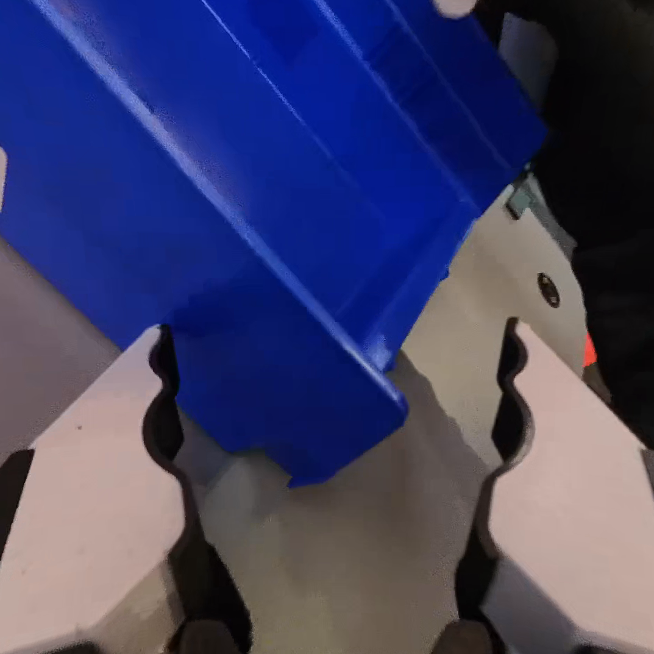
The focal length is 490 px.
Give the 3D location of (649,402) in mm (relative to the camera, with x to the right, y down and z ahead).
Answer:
(189, 46, 278)

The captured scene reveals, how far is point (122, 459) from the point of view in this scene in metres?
0.083

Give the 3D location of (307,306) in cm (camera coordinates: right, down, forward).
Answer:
(-0.4, -0.4, 11.1)

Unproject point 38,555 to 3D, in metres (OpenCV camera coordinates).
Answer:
(-0.040, 0.032, 0.067)

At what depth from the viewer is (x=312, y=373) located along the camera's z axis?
124mm

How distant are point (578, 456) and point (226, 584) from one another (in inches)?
5.44

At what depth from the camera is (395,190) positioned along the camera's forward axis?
0.984ft

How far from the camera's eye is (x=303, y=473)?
0.160 m

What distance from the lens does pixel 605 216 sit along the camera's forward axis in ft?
0.867

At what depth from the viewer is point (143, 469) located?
81 millimetres

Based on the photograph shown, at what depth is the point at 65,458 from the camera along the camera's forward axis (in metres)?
0.084

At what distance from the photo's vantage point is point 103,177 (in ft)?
0.392

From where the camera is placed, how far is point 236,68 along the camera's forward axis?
286 millimetres
